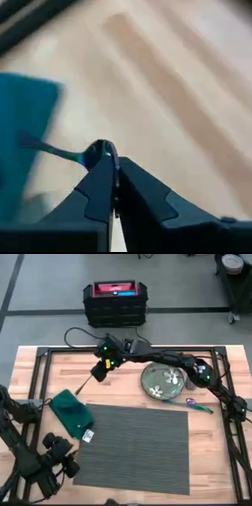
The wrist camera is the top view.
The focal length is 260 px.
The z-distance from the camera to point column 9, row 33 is 346 millimetres.
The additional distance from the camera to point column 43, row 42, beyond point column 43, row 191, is 74 millimetres.
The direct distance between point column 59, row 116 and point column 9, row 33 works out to 152 millimetres.
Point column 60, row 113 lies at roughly 301 millimetres from the camera.
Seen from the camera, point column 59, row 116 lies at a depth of 301 millimetres.
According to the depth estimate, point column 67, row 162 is 279 millimetres from the camera.
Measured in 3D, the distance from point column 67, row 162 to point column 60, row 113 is 60 millimetres.
